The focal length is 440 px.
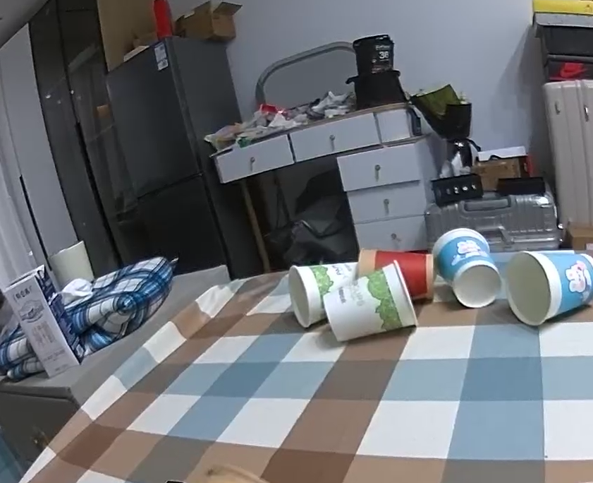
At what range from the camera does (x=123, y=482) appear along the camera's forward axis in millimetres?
303

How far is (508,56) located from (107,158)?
221.1cm

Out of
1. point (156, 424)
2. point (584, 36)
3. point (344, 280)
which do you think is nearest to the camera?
point (156, 424)

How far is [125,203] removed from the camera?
98.11 inches

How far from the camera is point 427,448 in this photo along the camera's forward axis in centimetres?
24.8

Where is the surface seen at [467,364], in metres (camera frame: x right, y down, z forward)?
(0.141, 0.099, 0.330)

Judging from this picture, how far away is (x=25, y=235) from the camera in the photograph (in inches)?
114.10

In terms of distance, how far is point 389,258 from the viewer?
0.475 m

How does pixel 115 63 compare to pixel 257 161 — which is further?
pixel 115 63

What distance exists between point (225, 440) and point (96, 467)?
0.138m

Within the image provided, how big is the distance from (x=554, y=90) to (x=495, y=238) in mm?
631

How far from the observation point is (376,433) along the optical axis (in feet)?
0.915

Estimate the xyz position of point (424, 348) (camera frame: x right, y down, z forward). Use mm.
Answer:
(116, 96, 374)

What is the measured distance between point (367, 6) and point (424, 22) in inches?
11.86

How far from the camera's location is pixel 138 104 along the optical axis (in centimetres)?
213.2

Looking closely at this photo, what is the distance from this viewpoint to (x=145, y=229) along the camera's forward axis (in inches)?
97.49

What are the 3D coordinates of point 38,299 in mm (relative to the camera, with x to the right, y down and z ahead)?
(-311, 45, 454)

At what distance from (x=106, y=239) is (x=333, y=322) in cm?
259.7

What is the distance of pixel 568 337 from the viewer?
1.054 ft

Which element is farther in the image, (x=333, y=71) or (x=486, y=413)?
(x=333, y=71)

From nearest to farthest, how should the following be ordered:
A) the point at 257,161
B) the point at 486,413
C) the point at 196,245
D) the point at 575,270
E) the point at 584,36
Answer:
the point at 486,413 → the point at 575,270 → the point at 584,36 → the point at 257,161 → the point at 196,245

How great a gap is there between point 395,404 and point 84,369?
0.370 metres

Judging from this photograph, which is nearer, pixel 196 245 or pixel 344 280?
pixel 344 280
